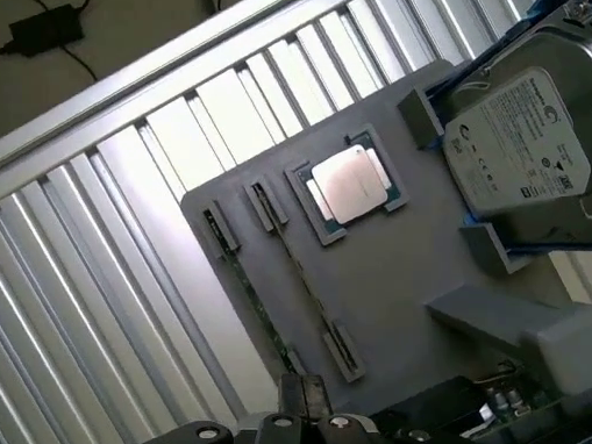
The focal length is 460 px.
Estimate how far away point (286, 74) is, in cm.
31.4
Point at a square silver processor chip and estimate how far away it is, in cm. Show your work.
Position in the image: (350, 183)
Endpoints: (315, 202), (383, 166)
Apparent span = sqrt((383 - 315)^2 + (202 - 166)^2) = 77 px
Actual span: about 5.0 cm
Depth = focal length * actual span / apparent span = 460 * 5.0 / 77 = 29.9 cm
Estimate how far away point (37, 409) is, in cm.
32.4
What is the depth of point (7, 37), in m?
1.126
